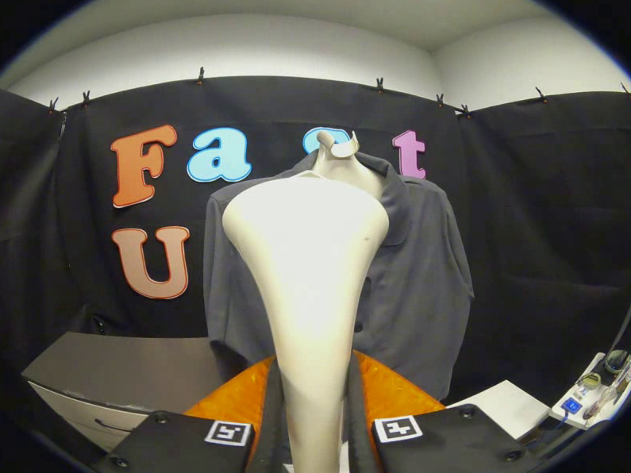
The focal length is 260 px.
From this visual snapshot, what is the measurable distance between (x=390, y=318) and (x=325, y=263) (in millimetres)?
334

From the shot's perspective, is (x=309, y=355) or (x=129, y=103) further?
(x=129, y=103)

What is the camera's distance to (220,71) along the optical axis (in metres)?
0.99

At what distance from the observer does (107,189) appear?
0.80m

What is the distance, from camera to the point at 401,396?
8.2 cm

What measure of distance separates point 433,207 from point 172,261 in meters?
0.93

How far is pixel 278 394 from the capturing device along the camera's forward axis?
90mm

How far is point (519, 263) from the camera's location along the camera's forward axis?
920 mm

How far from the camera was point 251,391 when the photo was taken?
0.09 metres

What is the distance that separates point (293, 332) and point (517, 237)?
126.1 centimetres

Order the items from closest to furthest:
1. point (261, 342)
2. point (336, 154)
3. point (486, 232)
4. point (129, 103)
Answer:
1. point (261, 342)
2. point (336, 154)
3. point (129, 103)
4. point (486, 232)

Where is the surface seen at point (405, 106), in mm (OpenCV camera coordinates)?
(456, -768, 1119)

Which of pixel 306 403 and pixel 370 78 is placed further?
pixel 370 78

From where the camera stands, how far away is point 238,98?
3.028 ft

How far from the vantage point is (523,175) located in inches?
35.38

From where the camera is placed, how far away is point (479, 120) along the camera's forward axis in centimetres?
108.8

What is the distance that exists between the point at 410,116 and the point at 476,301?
1130 mm

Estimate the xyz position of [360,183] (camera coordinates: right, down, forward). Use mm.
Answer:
(72, -97, 401)

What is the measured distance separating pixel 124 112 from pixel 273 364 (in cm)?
127.7

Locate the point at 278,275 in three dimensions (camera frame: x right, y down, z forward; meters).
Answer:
(-0.017, 0.021, 0.117)

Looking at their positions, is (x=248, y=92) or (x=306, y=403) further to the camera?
(x=248, y=92)

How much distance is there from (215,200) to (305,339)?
31.3cm

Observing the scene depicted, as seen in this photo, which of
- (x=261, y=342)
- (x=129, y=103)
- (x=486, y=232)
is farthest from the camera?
(x=486, y=232)
